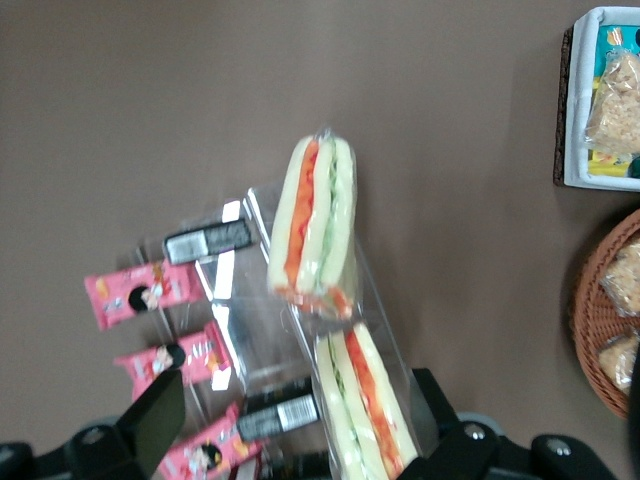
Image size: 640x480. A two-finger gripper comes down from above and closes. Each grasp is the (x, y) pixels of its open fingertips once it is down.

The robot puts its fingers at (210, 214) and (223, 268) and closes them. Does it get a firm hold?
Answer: Yes

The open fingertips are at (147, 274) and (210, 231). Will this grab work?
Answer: No

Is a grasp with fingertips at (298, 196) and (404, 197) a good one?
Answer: No

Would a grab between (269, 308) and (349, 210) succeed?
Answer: No

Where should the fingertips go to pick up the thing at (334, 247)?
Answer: [[259, 236], [366, 232]]

